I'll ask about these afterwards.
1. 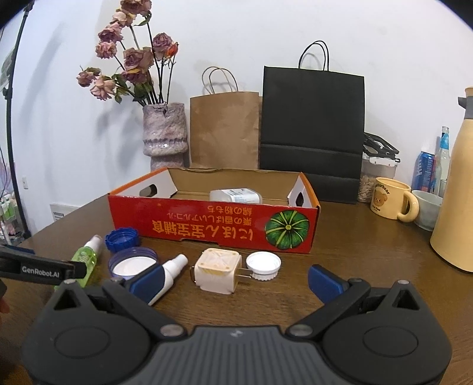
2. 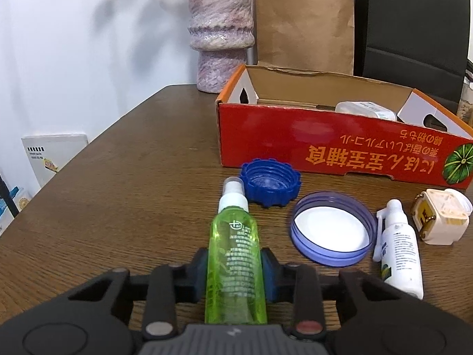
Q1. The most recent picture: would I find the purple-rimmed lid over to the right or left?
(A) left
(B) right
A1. (B) right

